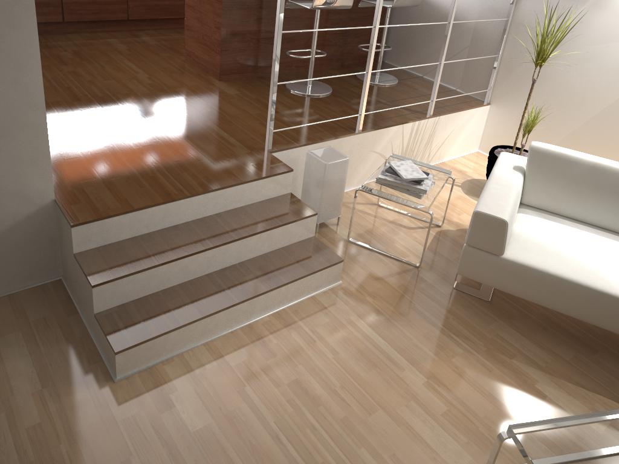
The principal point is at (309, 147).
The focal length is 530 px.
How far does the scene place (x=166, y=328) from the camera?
2216mm

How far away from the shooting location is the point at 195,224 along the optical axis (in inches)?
105

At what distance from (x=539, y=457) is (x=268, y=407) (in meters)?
0.99

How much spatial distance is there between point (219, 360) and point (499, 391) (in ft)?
4.00

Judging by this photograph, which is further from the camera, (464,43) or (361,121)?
(464,43)

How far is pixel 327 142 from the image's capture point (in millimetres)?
3469

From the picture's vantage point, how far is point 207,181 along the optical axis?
2775 millimetres

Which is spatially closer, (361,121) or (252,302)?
(252,302)

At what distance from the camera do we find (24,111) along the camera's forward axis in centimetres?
223

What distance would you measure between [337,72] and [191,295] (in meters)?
2.95

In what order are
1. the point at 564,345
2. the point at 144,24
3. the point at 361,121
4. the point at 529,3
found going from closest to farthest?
the point at 564,345 < the point at 361,121 < the point at 529,3 < the point at 144,24

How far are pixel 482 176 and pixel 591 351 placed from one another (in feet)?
6.04

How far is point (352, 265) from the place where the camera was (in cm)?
300

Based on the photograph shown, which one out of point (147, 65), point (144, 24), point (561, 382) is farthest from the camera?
point (144, 24)

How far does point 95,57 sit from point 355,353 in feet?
11.0

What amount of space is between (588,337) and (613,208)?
0.69 m

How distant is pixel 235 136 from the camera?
333cm

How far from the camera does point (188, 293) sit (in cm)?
242

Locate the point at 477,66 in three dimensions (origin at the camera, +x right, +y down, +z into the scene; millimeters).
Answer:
(1455, -699, 4591)

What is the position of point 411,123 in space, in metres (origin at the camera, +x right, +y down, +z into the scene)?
(0.76, -0.18, 3.96)

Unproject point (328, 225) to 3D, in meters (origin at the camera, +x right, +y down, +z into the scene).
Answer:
(0.12, 0.50, 3.35)

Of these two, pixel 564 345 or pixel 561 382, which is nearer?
pixel 561 382

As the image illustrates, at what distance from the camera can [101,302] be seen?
225cm
